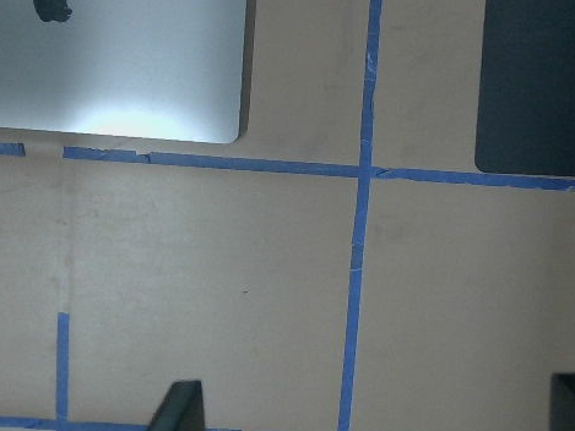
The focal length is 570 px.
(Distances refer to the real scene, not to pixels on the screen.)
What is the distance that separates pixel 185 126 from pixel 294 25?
122 millimetres

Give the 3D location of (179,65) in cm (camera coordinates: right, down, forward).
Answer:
(-8.7, -12.1, 46.2)

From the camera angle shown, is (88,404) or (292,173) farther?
(88,404)

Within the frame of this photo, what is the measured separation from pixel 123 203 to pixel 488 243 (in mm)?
311

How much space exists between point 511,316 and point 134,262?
0.327 m

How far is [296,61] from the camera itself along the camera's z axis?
18.23 inches

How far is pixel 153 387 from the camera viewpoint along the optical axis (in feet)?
1.685

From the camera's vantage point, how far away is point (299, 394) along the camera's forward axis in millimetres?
508

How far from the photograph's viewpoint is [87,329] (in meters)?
0.508

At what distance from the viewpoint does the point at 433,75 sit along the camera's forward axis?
45.9cm

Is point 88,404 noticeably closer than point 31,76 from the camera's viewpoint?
No

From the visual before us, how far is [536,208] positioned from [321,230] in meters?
0.184

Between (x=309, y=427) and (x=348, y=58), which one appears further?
(x=309, y=427)

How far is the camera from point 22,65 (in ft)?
1.529

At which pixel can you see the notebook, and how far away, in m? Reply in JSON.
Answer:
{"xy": [119, 14], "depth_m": 0.457}

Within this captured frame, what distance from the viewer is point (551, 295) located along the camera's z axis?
483 mm

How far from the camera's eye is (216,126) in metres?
0.469

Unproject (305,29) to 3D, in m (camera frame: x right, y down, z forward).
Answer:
(0.015, -0.152, 0.459)
